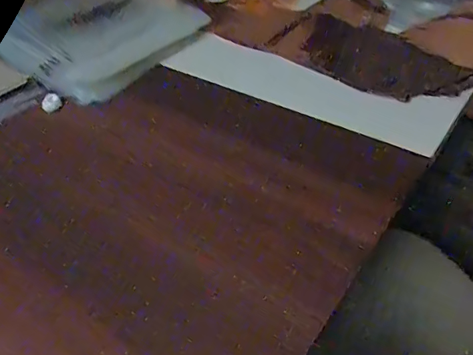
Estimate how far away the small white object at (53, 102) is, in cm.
51.7
